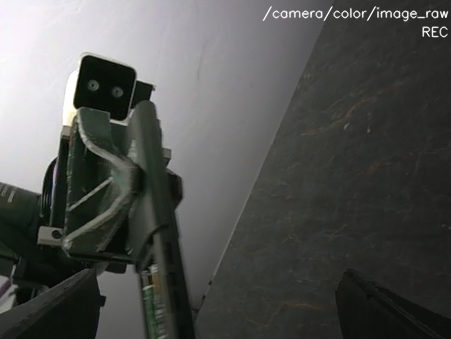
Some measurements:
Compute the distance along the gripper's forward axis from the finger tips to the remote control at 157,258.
0.019 m.
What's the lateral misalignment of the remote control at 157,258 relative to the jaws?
Left: 0.025 m.
